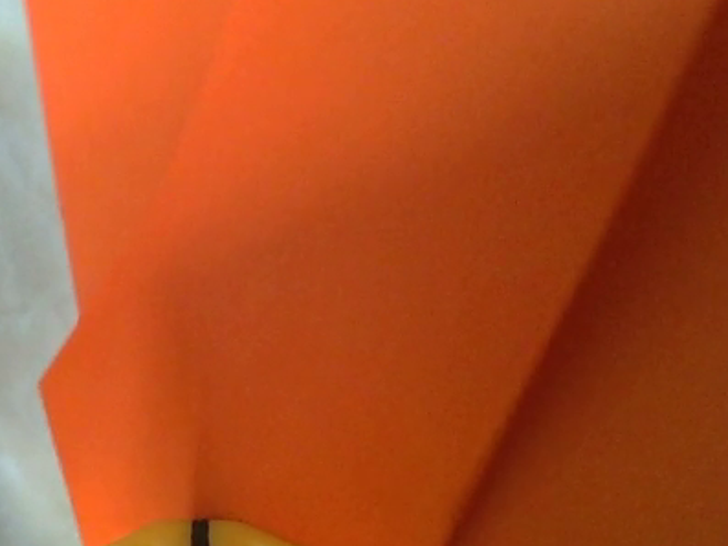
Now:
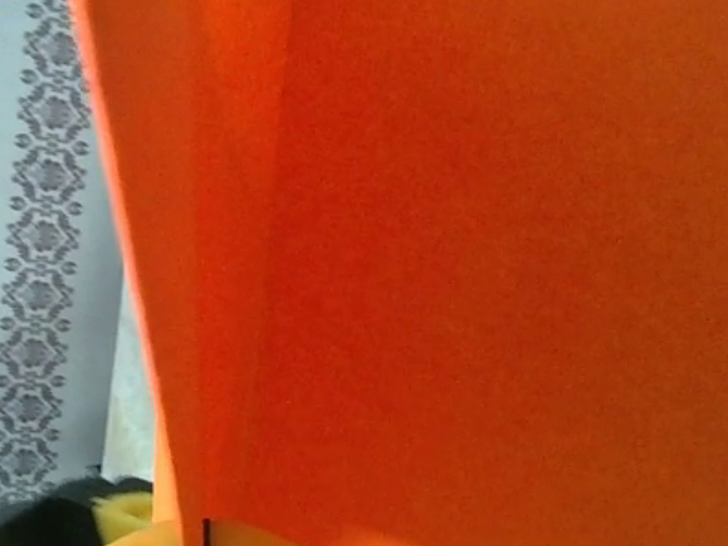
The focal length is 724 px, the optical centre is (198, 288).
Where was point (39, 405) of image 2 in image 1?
out of view
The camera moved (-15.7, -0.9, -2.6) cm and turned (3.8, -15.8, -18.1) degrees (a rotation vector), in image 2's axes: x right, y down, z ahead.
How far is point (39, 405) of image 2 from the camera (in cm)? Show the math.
In image 1: out of view, so can't triangulate
Estimated depth ≈ 73.9 cm
